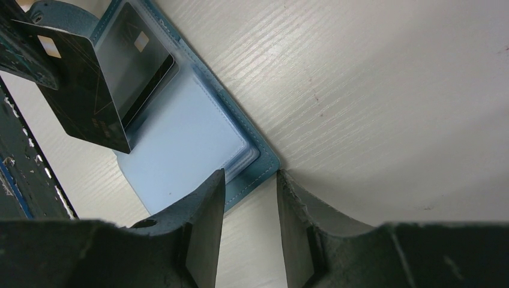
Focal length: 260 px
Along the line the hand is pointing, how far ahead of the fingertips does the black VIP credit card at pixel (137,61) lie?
7.0 cm.
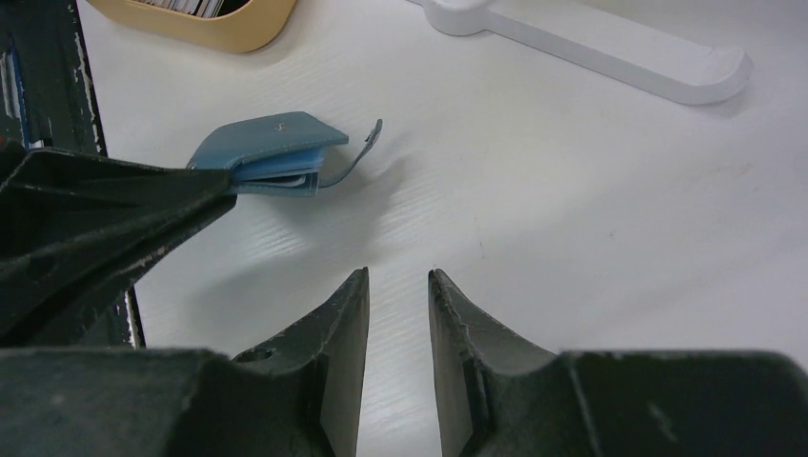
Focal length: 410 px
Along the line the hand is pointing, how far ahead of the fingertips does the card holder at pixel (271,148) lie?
8.6 cm.
